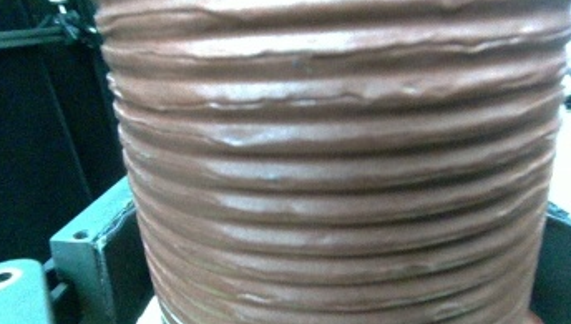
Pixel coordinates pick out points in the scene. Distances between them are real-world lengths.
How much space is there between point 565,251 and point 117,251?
87 mm

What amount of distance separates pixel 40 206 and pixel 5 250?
139 mm

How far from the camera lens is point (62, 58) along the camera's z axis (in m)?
1.10

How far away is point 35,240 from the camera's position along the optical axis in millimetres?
1043

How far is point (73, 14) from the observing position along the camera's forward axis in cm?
110.7

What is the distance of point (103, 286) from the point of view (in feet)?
0.22

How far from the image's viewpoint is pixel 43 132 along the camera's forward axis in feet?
3.47

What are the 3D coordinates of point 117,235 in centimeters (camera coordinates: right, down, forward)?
(-3.2, 1.4, 7.0)

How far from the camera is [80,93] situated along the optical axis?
1.17 m

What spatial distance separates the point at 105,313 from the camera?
0.229 ft

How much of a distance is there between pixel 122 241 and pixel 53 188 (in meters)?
1.22

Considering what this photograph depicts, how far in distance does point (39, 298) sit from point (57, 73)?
4.104 ft

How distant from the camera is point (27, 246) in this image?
102.2 cm

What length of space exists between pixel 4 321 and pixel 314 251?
0.152 ft

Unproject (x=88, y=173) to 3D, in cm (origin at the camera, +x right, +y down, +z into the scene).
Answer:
(-65.1, 3.9, 121.0)

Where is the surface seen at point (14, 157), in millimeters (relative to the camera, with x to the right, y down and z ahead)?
(-723, -13, 977)

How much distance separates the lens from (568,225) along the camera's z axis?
0.07 m
